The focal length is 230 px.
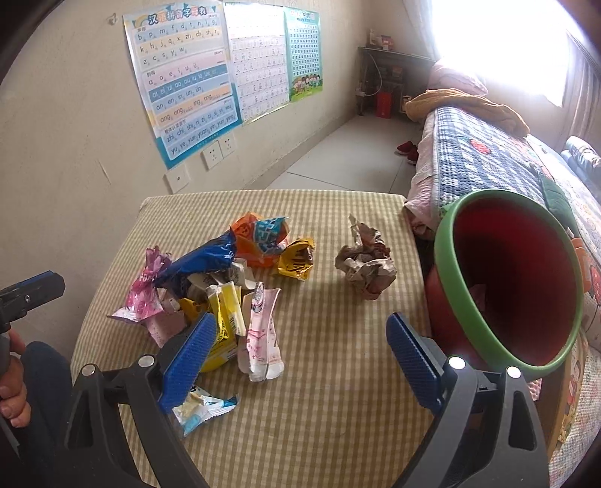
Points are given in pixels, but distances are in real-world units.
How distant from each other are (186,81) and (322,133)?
3.742 feet

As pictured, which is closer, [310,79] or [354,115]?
[310,79]

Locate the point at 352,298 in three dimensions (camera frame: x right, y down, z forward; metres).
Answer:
(0.065, 0.056, 0.281)

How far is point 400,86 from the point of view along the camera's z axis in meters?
1.68

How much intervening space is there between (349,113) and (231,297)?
2.08m

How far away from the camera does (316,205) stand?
0.39 metres

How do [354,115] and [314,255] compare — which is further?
[354,115]

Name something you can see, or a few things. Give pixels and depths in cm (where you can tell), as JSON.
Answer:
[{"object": "pale pink wrapper", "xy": [261, 334], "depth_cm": 21.8}, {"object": "crumpled brown paper ball", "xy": [366, 267], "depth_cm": 24.4}, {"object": "orange bag", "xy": [255, 240], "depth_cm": 29.1}, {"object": "quilted blue cover", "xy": [488, 150]}]

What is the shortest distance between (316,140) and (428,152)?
42.97 inches

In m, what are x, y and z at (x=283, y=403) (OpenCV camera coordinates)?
(-0.019, 0.158, 0.205)

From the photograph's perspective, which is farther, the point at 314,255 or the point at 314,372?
the point at 314,255

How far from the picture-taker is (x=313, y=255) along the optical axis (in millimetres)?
326

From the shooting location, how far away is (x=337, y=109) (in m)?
1.57

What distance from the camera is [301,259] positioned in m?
0.30

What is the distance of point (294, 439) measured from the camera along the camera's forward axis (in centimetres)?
17.9

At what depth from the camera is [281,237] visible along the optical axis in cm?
28.2

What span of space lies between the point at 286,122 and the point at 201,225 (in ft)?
3.29

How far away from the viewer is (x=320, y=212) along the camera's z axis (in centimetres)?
37.9
